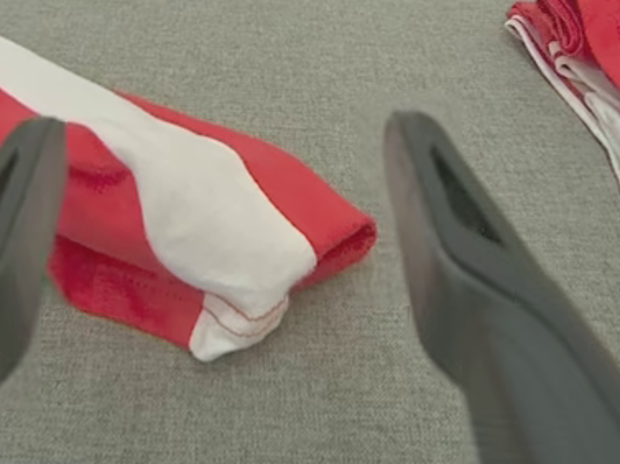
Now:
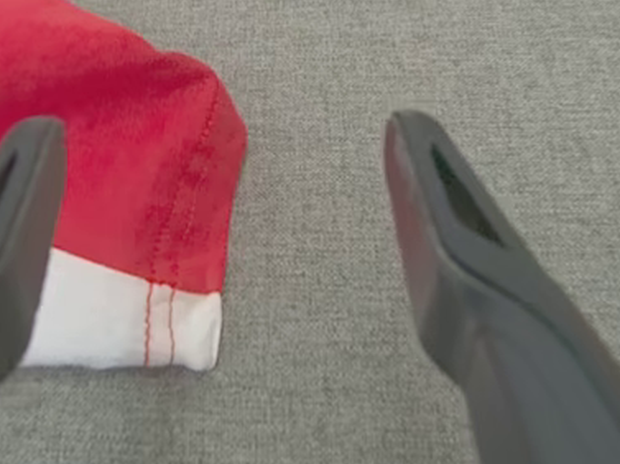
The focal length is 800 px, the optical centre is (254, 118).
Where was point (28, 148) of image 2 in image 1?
on the gripper
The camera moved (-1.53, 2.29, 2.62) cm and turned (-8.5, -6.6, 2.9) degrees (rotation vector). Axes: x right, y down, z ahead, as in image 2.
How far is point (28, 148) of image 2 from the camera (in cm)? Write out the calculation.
In image 1: it moves with the camera, so can't triangulate
Estimated depth ≈ 10.2 cm
